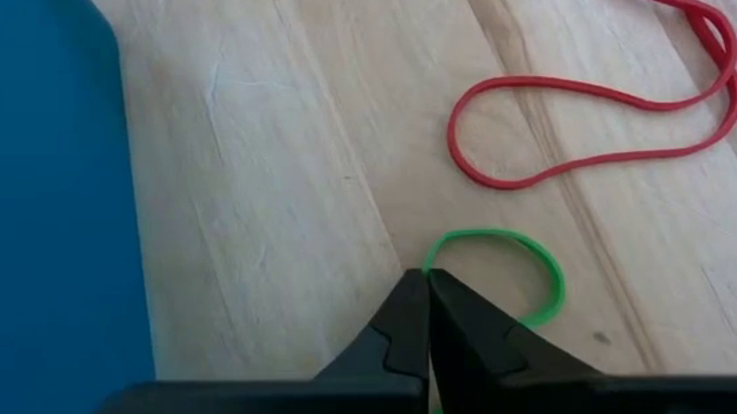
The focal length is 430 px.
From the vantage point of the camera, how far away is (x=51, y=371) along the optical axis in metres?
0.074

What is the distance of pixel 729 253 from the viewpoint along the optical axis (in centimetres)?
10.4

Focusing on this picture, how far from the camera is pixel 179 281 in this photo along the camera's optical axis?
0.113 meters

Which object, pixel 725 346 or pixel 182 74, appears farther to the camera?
pixel 182 74

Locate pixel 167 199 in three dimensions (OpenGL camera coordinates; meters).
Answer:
(-0.053, 0.002, -0.117)

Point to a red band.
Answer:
[593, 96]

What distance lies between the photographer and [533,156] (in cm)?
11.2

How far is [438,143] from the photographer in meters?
0.114

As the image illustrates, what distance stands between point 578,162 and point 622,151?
12 millimetres

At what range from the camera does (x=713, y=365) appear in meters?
0.100

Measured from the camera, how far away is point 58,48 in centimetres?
9.5

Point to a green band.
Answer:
[538, 263]

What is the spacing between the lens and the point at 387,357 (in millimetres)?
63

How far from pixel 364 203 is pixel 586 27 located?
0.256ft

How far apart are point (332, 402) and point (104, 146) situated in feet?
0.327

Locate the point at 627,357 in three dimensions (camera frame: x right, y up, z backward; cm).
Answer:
(6.3, -3.6, -10.2)

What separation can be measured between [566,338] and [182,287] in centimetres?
9.7
